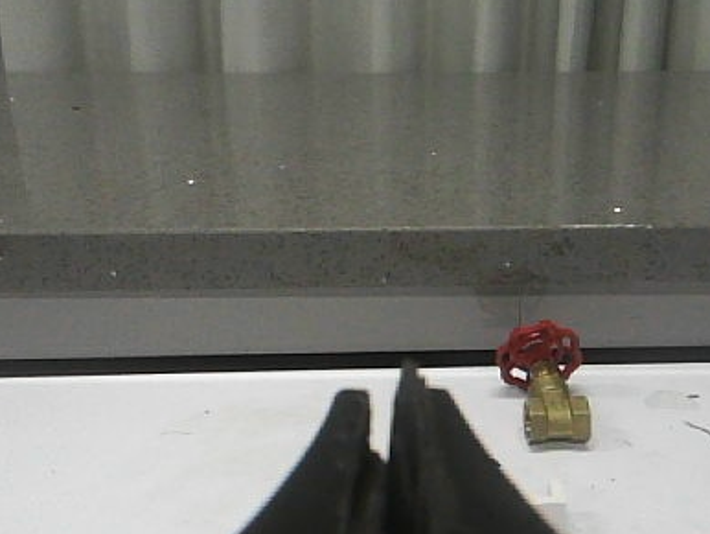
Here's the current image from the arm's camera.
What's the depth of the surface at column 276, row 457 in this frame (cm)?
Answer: 49.1 centimeters.
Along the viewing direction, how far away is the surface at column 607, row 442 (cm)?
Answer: 49.7 centimeters.
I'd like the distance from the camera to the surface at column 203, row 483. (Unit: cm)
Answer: 47.0 centimeters.
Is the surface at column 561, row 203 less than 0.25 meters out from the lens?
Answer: No.
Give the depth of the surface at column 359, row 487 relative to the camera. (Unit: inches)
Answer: 3.8 inches.
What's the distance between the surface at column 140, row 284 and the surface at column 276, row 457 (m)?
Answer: 0.156 meters.
